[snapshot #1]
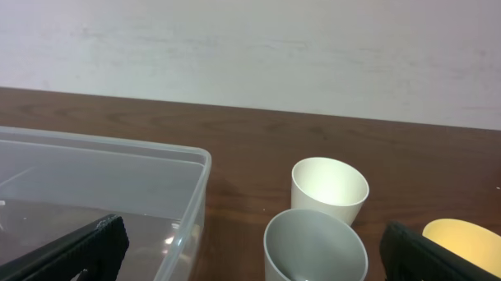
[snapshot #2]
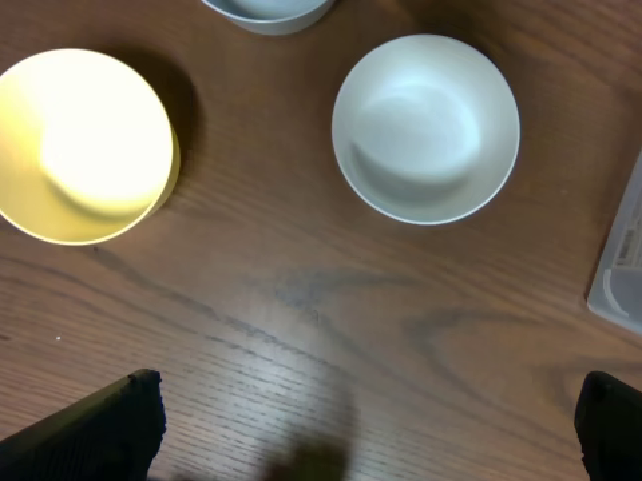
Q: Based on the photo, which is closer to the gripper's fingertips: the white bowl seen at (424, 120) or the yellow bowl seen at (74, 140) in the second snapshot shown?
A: the white bowl
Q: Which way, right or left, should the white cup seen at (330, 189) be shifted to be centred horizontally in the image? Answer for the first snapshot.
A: left
